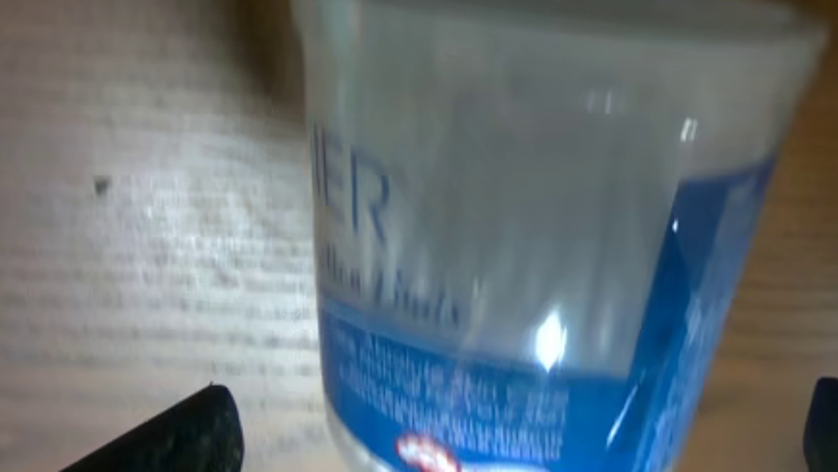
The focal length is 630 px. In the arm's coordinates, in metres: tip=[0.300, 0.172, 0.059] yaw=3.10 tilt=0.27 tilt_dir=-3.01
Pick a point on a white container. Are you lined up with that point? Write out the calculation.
White container: pixel (553, 104)
Where the gripper would land: (497, 402)
Gap right in the picture ≈ 0.009 m
Gap up in the picture ≈ 0.049 m
Picture right, in the arm's axes = (cos(yaw), sin(yaw)) = (cos(3.10), sin(3.10)) = (-0.999, 0.042)
Picture up, in the arm's axes = (-sin(yaw), cos(yaw)) = (-0.042, -0.999)
Move = gap right · picture right + gap up · picture up = 0.009 · (-0.999, 0.042) + 0.049 · (-0.042, -0.999) = (-0.011, -0.049) m
Target = tip + move = (0.300, 0.172) + (-0.011, -0.049) = (0.289, 0.123) m
Length of the move = √((-0.011)² + (-0.049)²) = 0.050 m
Lined up (within 0.02 m)? 0.050 ≥ 0.02, so no
